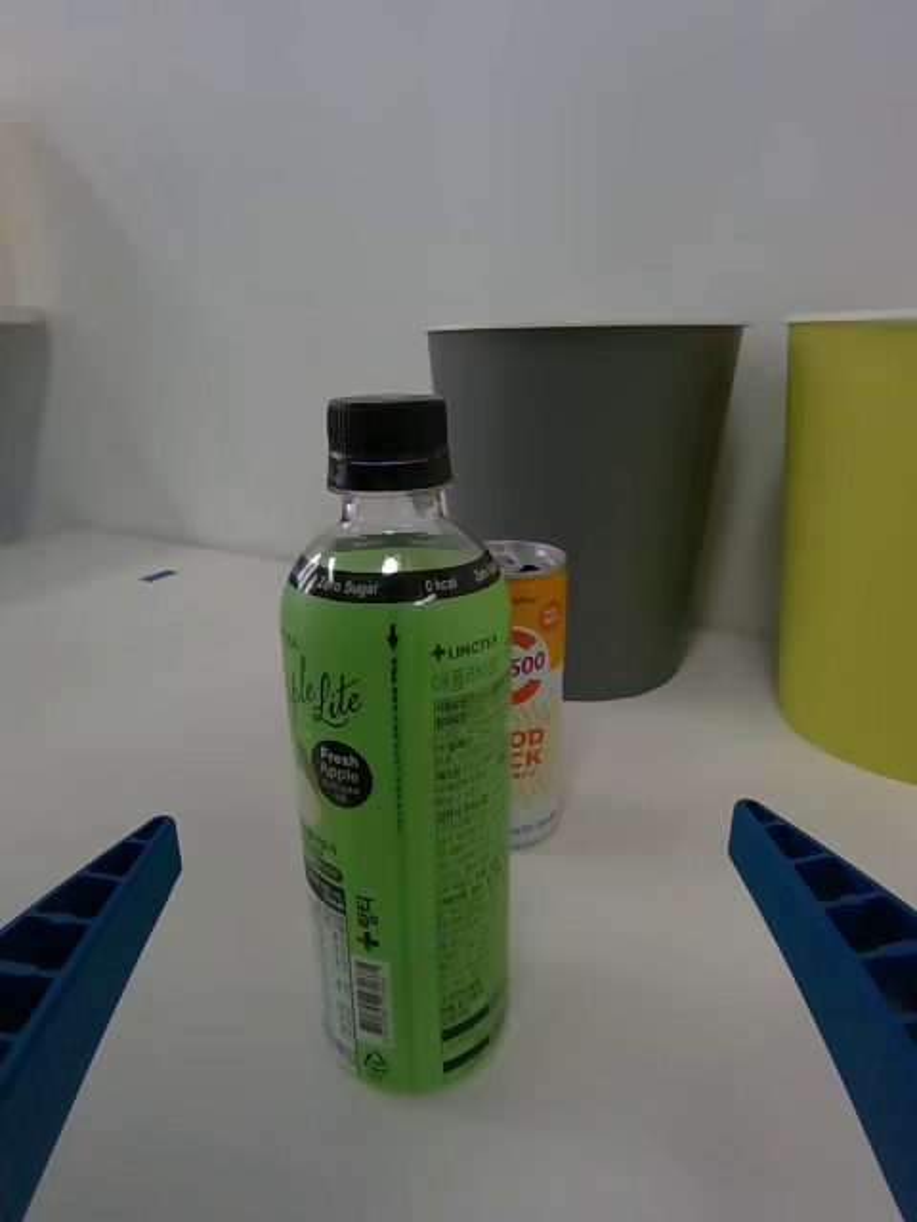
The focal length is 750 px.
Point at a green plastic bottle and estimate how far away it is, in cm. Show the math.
Pixel: (400, 764)
Edge pixels: (295, 750), (509, 736)
Apparent size = √((509 - 295)² + (750 - 736)²) = 214 px
Real size ≈ 5.8 cm
Depth = focal length × real size / apparent size = 750 × 5.8 / 214 = 20.3 cm
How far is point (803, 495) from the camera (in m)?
0.39
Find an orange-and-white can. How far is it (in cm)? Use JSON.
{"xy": [526, 688], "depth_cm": 31.5}
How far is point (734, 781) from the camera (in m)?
0.39
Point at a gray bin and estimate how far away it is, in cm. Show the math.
Pixel: (585, 497)
Edge pixels: (585, 327), (585, 699)
Apparent size = 699 - 327 = 372 px
Real size ≈ 22.5 cm
Depth = focal length × real size / apparent size = 750 × 22.5 / 372 = 45.4 cm
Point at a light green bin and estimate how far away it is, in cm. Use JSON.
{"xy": [854, 535], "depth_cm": 36.4}
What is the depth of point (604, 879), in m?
0.32
